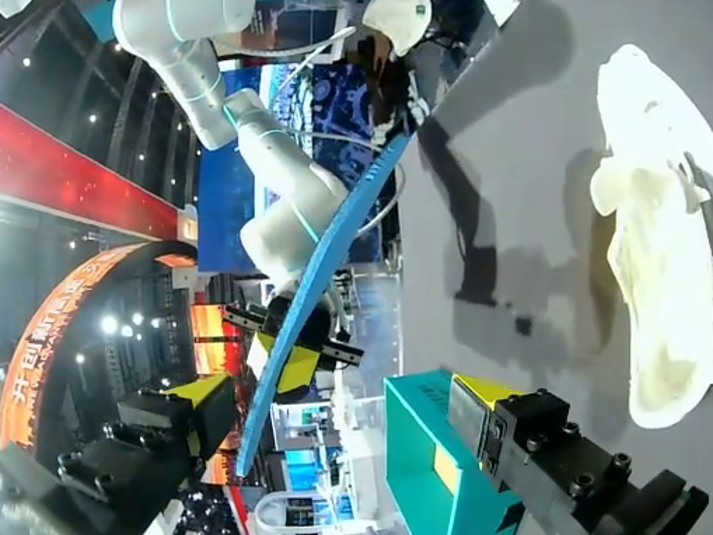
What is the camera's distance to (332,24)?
348.0 cm

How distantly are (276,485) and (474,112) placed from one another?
7437 mm

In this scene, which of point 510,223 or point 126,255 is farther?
point 126,255

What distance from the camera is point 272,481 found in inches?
208.84

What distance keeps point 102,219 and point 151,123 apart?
2.732 meters

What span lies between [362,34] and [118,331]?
6.134m

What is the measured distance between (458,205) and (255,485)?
7400 millimetres

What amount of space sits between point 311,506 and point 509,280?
653.1cm

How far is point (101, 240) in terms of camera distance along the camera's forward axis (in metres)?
3.662

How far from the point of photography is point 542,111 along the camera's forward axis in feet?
0.963

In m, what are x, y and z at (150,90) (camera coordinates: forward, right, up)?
(4.299, -4.348, 3.791)

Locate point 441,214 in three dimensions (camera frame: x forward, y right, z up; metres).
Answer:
(0.636, 0.190, 0.118)

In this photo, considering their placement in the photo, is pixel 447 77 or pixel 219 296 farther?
pixel 219 296

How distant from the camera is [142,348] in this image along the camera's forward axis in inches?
179.77

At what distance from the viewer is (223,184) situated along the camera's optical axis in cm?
212.6

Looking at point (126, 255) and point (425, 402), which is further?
point (126, 255)

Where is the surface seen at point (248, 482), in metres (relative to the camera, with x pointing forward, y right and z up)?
(5.204, -2.503, -4.965)

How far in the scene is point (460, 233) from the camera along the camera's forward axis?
0.564 meters

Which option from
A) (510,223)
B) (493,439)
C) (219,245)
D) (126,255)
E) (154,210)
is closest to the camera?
(493,439)

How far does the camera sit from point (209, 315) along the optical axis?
233.84 inches

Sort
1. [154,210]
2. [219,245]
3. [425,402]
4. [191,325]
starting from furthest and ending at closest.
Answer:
[191,325] → [154,210] → [219,245] → [425,402]

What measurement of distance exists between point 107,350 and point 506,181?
5668 mm

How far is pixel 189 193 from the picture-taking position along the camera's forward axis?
6.248 metres
